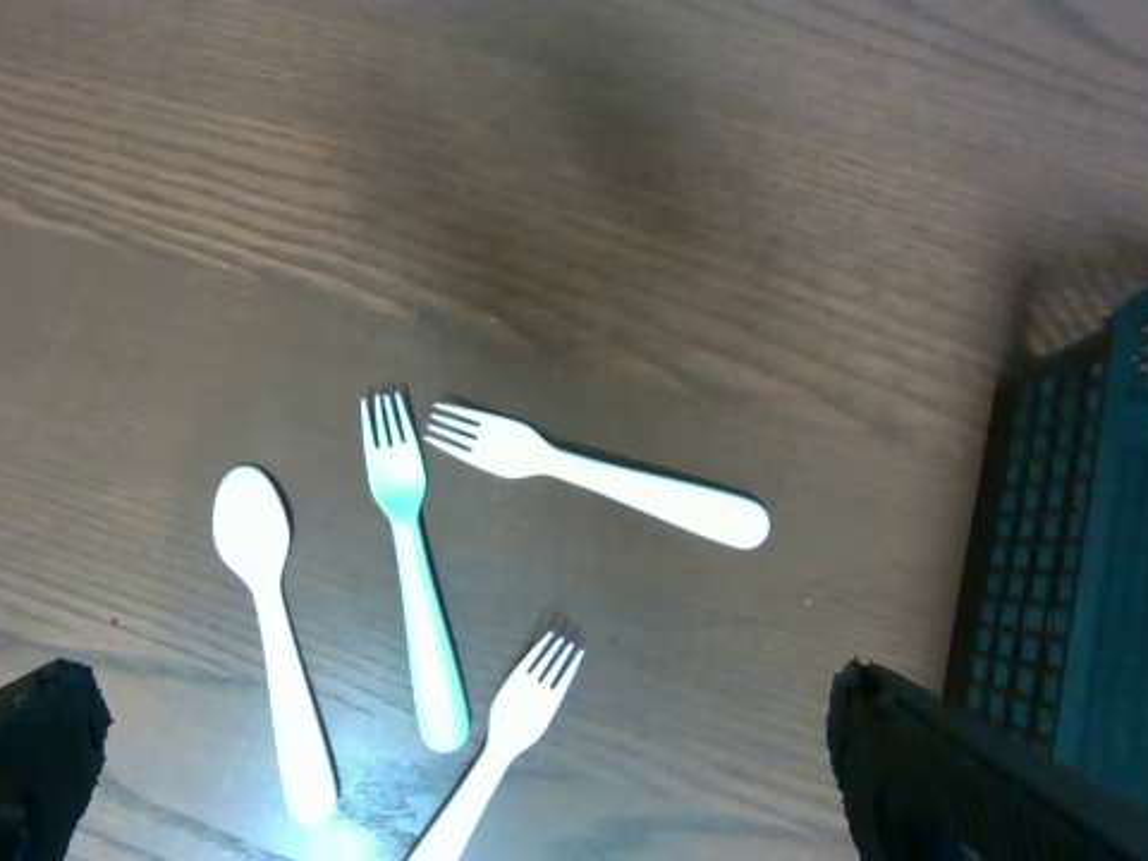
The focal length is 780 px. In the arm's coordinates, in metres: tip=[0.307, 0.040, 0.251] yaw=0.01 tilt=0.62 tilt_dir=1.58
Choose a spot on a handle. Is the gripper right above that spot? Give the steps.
Handle: at (443, 721)
Going straight down, the gripper lands at: (455, 597)
Error right in the image ≈ -0.005 m
Error up in the image ≈ -0.053 m
Image right, in the arm's axes = (cos(yaw), sin(yaw)) = (cos(0.01), sin(0.01)) = (1.000, 0.010)
Image up, in the arm's axes = (-sin(yaw), cos(yaw)) = (-0.010, 1.000)
Move = error right × image right + error up × image up = -0.005 × (1.000, 0.010) + (-0.053) × (-0.010, 1.000) = (-0.004, -0.053) m
Goal = tip + move = (0.307, 0.040) + (-0.004, -0.053) = (0.303, -0.013) m
Distance to move = √((-0.004)² + (-0.053)²) = 0.053 m
Lined up (within 0.02 m)? 0.053 ≥ 0.02, so no
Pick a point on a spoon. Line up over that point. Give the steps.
Spoon: at (252, 534)
Going straight down, the gripper lands at: (455, 597)
Error right in the image ≈ -0.094 m
Error up in the image ≈ 0.027 m
Image right, in the arm's axes = (cos(yaw), sin(yaw)) = (cos(0.01), sin(0.01)) = (1.000, 0.010)
Image up, in the arm's axes = (-sin(yaw), cos(yaw)) = (-0.010, 1.000)
Move = error right × image right + error up × image up = -0.094 × (1.000, 0.010) + 0.027 × (-0.010, 1.000) = (-0.094, 0.026) m
Goal = tip + move = (0.307, 0.040) + (-0.094, 0.026) = (0.213, 0.066) m
Distance to move = √((-0.094)² + 0.026²) = 0.098 m
Already lined up (within 0.02 m)? 0.098 ≥ 0.02, so no
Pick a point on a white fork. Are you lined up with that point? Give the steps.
White fork: at (477, 434)
Going straight down, the gripper lands at: (455, 597)
Error right in the image ≈ 0.009 m
Error up in the image ≈ 0.075 m
Image right, in the arm's axes = (cos(yaw), sin(yaw)) = (cos(0.01), sin(0.01)) = (1.000, 0.010)
Image up, in the arm's axes = (-sin(yaw), cos(yaw)) = (-0.010, 1.000)
Move = error right × image right + error up × image up = 0.009 × (1.000, 0.010) + 0.075 × (-0.010, 1.000) = (0.008, 0.075) m
Goal = tip + move = (0.307, 0.040) + (0.008, 0.075) = (0.315, 0.115) m
Distance to move = √(0.008² + 0.075²) = 0.075 m
Lined up (within 0.02 m)? 0.075 ≥ 0.02, so no
